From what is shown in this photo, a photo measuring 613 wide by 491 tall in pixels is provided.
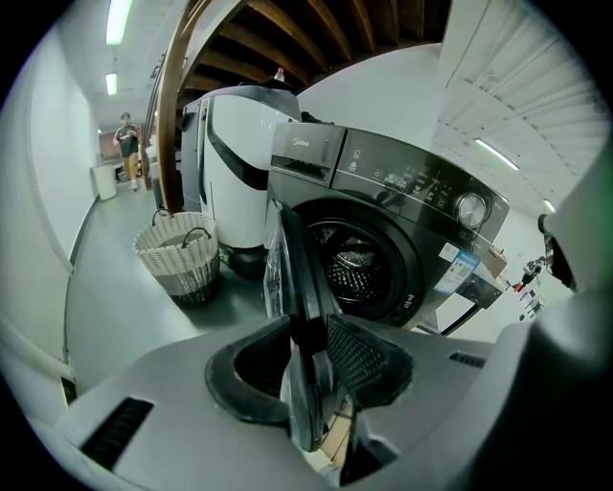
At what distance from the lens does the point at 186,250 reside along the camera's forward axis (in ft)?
1.592

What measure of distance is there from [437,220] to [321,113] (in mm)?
1843

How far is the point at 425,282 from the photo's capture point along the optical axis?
0.915ft

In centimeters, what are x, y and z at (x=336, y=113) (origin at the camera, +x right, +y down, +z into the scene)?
(33.2, -146.5, 126.9)

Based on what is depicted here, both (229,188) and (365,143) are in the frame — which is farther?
(229,188)

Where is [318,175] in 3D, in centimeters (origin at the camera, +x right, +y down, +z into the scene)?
(2.7, -16.0, 31.2)

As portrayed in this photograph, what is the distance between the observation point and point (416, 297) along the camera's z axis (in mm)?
311

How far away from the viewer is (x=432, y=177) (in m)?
0.201

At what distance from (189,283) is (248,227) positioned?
1.333 feet

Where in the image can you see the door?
(289, 272)

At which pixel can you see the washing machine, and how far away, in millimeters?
(421, 220), 239 millimeters

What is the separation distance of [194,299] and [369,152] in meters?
0.943

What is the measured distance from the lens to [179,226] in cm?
69.6

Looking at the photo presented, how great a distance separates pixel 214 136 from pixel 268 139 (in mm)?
259

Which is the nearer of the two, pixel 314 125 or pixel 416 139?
pixel 314 125

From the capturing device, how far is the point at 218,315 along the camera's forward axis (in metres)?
0.677

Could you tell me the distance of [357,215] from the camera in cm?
30.9

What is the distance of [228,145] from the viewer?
519mm

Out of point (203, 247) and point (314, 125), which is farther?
point (203, 247)
